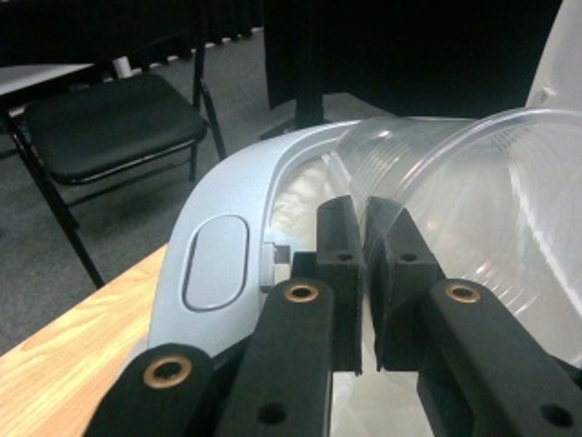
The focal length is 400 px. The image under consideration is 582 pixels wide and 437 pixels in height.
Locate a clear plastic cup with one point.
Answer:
[528,201]

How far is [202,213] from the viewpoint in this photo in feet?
0.522

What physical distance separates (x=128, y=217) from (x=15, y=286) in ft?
1.190

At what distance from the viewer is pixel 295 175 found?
0.654 feet

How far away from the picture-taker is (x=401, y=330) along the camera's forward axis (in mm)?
81

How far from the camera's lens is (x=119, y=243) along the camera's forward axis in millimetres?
1291

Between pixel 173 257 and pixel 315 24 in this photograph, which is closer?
pixel 173 257

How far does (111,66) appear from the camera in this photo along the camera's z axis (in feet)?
5.824

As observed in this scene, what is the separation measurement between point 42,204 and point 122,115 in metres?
0.648

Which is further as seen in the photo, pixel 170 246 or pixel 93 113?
pixel 93 113

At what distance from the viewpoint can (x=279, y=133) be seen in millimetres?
1698

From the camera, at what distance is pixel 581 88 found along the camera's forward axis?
157 millimetres

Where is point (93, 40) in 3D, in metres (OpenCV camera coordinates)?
(-0.360, -0.325, 0.750)

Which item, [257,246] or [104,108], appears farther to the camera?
[104,108]

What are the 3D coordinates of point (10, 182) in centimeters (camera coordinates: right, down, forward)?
(-102.7, -13.0, 152.6)

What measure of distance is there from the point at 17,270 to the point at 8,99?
0.900 m

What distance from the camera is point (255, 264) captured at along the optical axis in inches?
5.31

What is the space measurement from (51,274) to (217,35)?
165.8 centimetres
